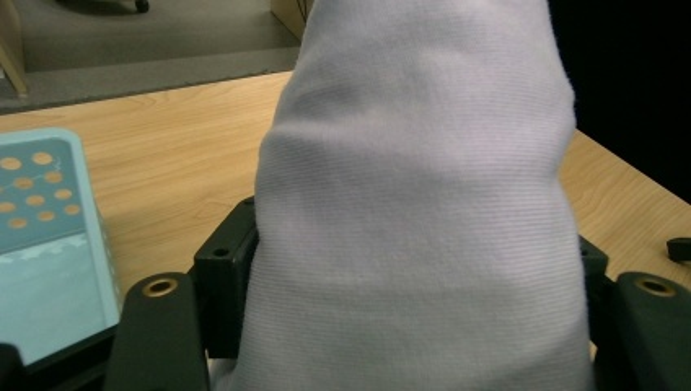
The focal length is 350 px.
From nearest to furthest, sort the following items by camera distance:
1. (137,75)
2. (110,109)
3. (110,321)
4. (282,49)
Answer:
(110,321), (110,109), (137,75), (282,49)

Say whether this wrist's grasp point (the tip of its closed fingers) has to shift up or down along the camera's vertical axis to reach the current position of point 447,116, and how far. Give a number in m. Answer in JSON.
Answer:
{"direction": "up", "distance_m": 0.018}

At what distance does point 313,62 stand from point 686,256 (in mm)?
456

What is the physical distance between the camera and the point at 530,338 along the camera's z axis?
0.053 m

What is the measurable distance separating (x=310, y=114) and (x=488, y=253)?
37mm

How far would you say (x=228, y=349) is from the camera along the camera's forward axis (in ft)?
0.245

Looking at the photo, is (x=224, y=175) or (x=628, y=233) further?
(x=628, y=233)

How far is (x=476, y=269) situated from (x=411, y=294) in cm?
1.1

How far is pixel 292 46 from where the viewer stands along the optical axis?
174.8 cm

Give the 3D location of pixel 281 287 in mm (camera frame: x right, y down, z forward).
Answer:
(-11, 16, 62)

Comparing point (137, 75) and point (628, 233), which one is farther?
point (137, 75)

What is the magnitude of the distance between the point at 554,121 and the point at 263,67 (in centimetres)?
165.5

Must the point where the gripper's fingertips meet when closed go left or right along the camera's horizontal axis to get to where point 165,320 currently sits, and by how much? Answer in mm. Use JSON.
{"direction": "left", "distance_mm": 42}

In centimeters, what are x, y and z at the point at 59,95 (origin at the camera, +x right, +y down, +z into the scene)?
(-97.7, -34.2, 120.1)

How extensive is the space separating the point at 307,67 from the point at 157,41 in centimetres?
181.4

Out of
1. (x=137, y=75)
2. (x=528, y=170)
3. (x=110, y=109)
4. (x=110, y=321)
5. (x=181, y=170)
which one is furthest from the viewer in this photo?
(x=137, y=75)

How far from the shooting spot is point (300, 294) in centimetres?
6.1

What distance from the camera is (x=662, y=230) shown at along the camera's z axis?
15.10 inches

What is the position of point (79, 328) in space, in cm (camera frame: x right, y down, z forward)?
(-16.4, 8.3, 21.7)

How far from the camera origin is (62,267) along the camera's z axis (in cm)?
23.9

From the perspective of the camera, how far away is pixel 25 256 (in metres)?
0.239

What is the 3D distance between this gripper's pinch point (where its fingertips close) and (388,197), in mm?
57

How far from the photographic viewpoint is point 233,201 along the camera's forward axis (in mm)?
305

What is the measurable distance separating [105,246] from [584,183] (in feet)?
1.559

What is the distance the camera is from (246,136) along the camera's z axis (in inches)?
14.36

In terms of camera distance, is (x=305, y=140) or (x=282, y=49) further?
(x=282, y=49)

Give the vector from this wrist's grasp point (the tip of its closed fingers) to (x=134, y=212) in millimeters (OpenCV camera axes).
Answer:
(-177, 8, 167)
